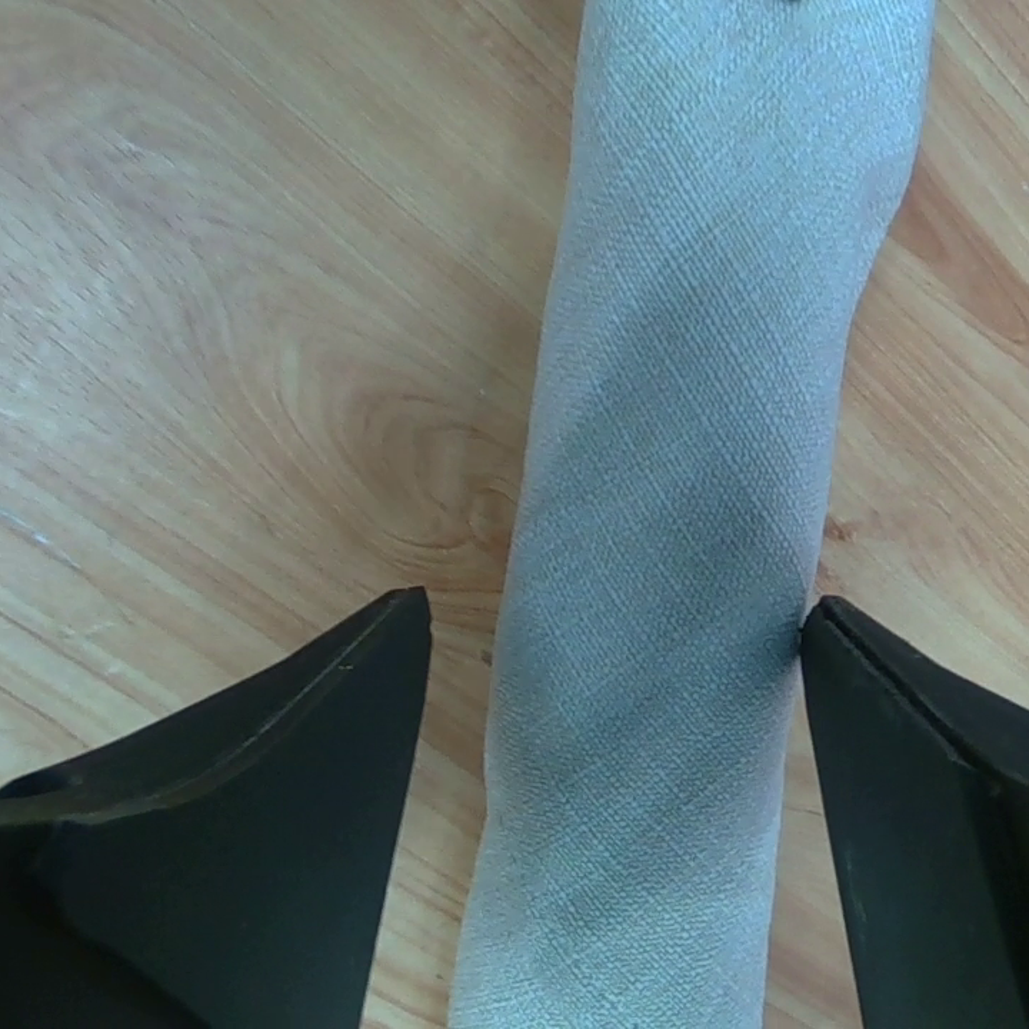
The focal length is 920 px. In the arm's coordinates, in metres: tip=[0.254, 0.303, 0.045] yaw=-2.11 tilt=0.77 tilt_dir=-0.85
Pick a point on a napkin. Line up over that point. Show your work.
Napkin: at (679, 472)
Going straight down, the gripper lands at: (610, 617)
Error right in the image ≈ 0.008 m
Error up in the image ≈ 0.026 m
Image right, in the arm's axes = (cos(yaw), sin(yaw)) = (cos(-2.11), sin(-2.11)) = (-0.513, -0.858)
Image up, in the arm's axes = (-sin(yaw), cos(yaw)) = (0.858, -0.513)
Move = error right * image right + error up * image up = 0.008 * (-0.513, -0.858) + 0.026 * (0.858, -0.513) = (0.018, -0.020) m
Target = tip + move = (0.254, 0.303) + (0.018, -0.020) = (0.272, 0.283) m
Distance to move = sqrt(0.018^2 + (-0.020)^2) = 0.027 m
Lined up already (within 0.02 m)? 0.027 >= 0.02, so no
